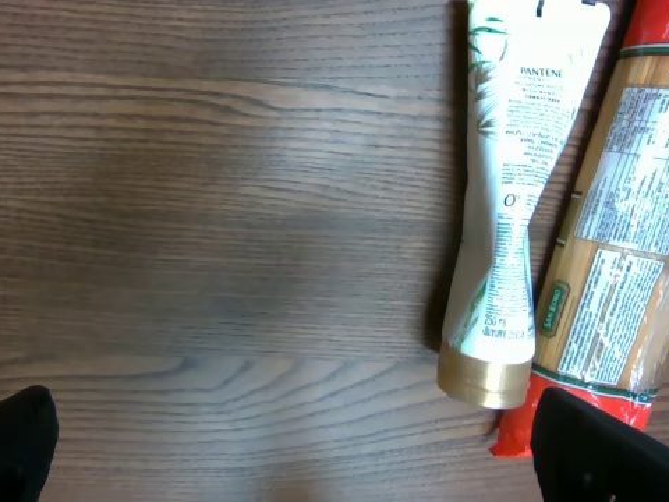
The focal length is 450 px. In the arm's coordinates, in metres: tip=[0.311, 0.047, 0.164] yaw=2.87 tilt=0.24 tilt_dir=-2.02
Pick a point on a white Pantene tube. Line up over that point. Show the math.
White Pantene tube: pixel (534, 39)
Where the gripper would land: (273, 245)
Gap right in the picture ≈ 0.128 m
Gap up in the picture ≈ 0.108 m
Picture right, in the arm's axes = (cos(yaw), sin(yaw)) = (cos(2.87), sin(2.87)) = (-0.963, 0.268)
Picture up, in the arm's axes = (-sin(yaw), cos(yaw)) = (-0.268, -0.963)
Move = gap right × picture right + gap up × picture up = 0.128 × (-0.963, 0.268) + 0.108 × (-0.268, -0.963) = (-0.152, -0.070) m
Target = tip + move = (0.311, 0.047) + (-0.152, -0.070) = (0.159, -0.023) m
Length of the move = √((-0.152)² + (-0.070)²) = 0.167 m
Lined up before moving (within 0.02 m)? 0.167 ≥ 0.02, so no
